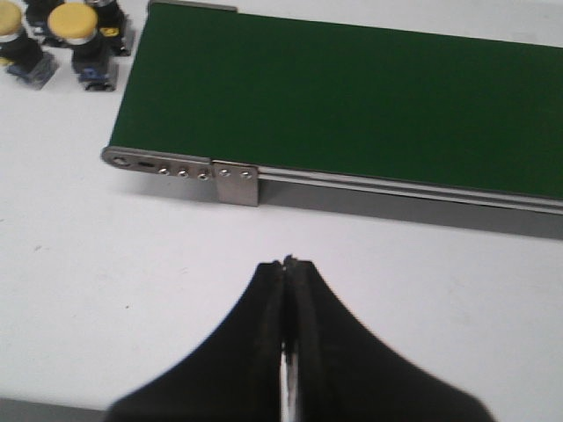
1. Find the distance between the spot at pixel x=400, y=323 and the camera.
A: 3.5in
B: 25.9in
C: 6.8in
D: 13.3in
D
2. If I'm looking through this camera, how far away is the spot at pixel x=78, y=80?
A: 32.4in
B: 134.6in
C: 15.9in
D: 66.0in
C
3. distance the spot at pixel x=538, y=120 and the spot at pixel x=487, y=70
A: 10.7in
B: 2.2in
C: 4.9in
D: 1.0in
B
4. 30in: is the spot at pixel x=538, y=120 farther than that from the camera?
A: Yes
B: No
B
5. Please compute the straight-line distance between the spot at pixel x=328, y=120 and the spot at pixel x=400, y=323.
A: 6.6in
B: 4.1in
A
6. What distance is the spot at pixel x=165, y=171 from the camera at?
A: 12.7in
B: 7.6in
A
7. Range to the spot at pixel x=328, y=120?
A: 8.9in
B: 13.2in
B
